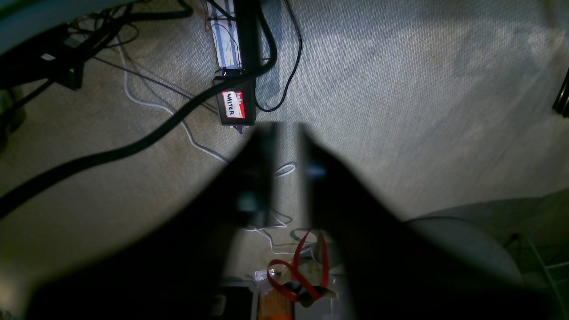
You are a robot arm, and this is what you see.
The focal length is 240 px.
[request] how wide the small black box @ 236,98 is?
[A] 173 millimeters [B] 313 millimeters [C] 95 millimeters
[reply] C
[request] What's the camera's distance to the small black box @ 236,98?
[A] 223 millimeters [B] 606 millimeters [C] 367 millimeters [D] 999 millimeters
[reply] B
